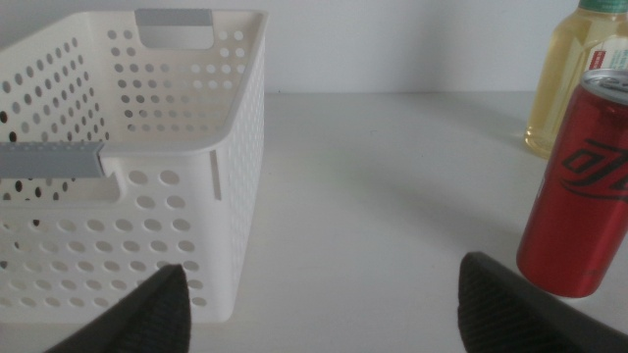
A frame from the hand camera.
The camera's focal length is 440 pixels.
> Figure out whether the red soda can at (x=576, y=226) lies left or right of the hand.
Right
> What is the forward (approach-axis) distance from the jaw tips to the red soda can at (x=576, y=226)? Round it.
0.14 meters
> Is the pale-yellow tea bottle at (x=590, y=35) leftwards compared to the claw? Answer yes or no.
No
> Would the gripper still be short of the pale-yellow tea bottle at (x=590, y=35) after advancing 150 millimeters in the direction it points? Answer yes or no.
Yes
